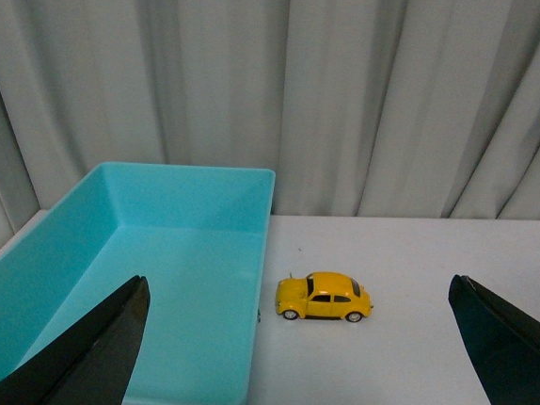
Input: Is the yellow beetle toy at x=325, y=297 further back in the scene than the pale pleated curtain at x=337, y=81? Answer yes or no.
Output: No.
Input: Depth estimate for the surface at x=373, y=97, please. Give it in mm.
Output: The surface at x=373, y=97 sits about 482 mm away.
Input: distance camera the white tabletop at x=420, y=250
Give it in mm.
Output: 528 mm or so.
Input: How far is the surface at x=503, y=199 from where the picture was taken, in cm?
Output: It's about 58.8 cm away.
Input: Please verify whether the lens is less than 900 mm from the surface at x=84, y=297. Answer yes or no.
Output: Yes.
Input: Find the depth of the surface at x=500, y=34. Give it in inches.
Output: Approximately 17.1 in.
